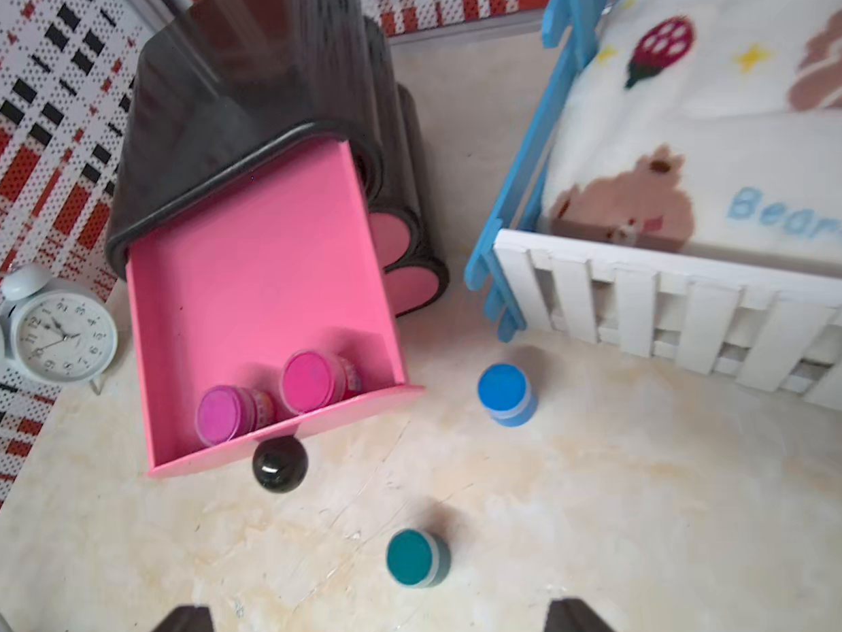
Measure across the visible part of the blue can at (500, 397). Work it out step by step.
Actual span ≈ 3.1 cm
Opposite edges: (484, 406), (530, 383)
Apparent span = √((530 − 484)² + (406 − 383)²) = 51 px
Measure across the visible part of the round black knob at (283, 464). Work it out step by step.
Actual span ≈ 3.0 cm
Opposite edges: (252, 464), (307, 464)
Apparent span = 307 − 252 = 55 px
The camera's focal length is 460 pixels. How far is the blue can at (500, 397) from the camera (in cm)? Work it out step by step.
Distance from the camera = focal length × actual span / apparent span = 460 × 3.1 / 51 = 28.0 cm
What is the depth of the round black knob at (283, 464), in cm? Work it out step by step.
Distance from the camera = focal length × actual span / apparent span = 460 × 3.0 / 55 = 25.1 cm
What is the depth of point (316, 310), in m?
0.28
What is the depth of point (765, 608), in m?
0.23
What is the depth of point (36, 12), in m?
0.56
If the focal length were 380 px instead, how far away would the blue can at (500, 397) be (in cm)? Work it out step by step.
Distance from the camera = focal length × actual span / apparent span = 380 × 3.1 / 51 = 23.1 cm
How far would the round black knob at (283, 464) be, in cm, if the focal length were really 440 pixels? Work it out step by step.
Distance from the camera = focal length × actual span / apparent span = 440 × 3.0 / 55 = 24.0 cm
